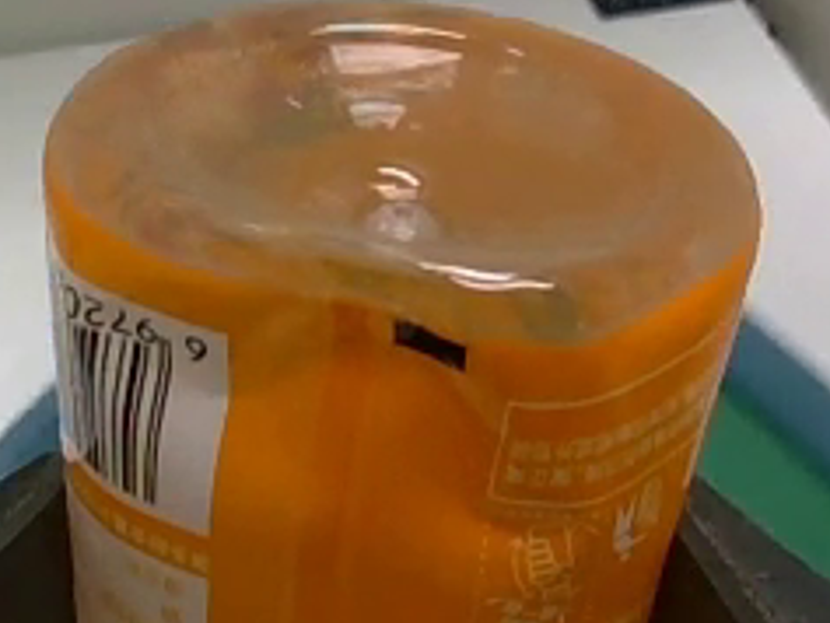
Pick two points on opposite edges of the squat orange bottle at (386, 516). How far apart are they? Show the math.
Actual span ≈ 5.5 cm
Edges: (72, 539), (687, 496)
Apparent span = √((687 − 72)² + (539 − 496)²) = 617 px
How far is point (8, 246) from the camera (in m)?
0.609
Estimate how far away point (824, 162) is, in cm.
82.2
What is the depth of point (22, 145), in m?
0.639
